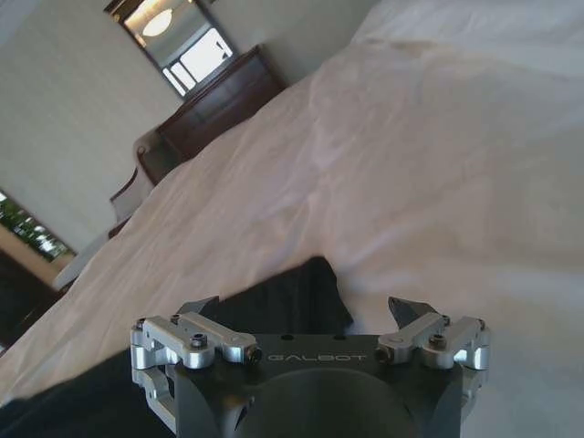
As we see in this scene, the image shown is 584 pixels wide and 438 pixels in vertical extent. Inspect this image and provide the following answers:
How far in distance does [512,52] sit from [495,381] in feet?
1.16

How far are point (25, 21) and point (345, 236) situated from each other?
4.17 metres

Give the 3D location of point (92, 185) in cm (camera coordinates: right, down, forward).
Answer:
(-217.4, -40.4, 396.1)

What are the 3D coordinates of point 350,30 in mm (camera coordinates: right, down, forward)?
(567, -1718, 3182)

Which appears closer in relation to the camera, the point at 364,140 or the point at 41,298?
the point at 364,140

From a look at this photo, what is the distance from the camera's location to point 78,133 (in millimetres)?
3689

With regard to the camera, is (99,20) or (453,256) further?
(99,20)

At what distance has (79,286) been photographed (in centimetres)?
93.5

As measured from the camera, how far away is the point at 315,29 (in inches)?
125.71

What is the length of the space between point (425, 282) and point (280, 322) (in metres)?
0.12

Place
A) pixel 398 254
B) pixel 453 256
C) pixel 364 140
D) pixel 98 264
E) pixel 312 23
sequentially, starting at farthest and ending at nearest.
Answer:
pixel 312 23
pixel 98 264
pixel 364 140
pixel 398 254
pixel 453 256

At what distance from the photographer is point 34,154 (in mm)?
3808

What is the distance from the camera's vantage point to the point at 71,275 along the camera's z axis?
352.4 cm

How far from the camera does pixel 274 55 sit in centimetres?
330.5

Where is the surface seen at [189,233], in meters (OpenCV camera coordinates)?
(-0.187, 0.021, 0.681)

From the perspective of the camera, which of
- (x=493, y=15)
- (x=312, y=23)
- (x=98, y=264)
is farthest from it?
(x=312, y=23)

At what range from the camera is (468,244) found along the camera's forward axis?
24.0cm

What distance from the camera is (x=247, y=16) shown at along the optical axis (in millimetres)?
3160

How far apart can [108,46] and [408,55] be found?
3443 mm

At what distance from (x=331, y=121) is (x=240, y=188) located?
0.21 meters

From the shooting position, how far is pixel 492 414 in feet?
0.53

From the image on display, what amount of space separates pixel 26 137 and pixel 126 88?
1.26 meters

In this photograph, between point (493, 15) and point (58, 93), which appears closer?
point (493, 15)
